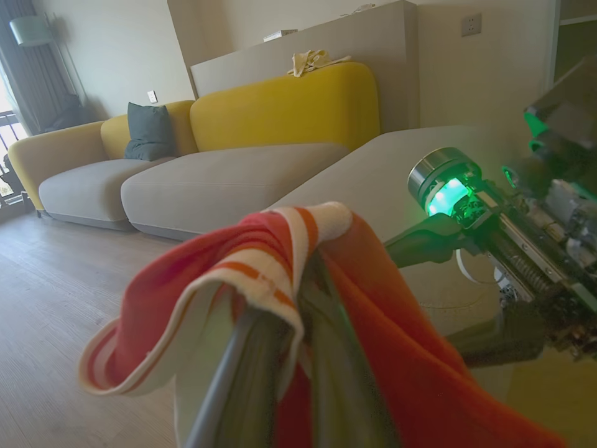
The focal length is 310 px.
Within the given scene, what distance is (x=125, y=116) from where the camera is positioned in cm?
219.1

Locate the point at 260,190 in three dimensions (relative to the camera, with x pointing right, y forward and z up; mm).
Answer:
(-129, 1025, 114)

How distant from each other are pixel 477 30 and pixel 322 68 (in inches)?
30.05

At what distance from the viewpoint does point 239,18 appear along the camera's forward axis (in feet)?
6.41

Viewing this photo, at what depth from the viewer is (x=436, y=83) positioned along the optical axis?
5.100 ft

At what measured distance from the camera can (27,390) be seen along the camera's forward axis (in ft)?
2.69

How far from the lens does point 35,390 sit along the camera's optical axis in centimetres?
81.3

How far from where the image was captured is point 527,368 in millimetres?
640

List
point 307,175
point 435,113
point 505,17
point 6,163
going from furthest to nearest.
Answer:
point 6,163, point 435,113, point 505,17, point 307,175

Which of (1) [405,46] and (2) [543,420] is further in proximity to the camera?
(1) [405,46]

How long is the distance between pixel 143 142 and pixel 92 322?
4.062 ft

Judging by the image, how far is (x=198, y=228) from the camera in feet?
4.23

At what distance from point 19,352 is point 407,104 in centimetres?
180.1

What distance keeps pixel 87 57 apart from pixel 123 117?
88.6cm

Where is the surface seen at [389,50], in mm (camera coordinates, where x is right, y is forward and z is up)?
(419, 1370, 800)

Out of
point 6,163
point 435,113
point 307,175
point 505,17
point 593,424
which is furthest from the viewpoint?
point 6,163

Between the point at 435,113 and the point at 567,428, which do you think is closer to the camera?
the point at 567,428

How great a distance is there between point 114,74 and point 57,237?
1420 mm

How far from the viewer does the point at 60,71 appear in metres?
2.77

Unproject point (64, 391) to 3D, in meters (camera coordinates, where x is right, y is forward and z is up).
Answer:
(-0.616, 0.796, -0.443)

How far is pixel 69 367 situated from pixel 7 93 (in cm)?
297.7

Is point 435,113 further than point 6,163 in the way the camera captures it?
No

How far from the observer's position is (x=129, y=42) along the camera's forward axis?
2.21 m
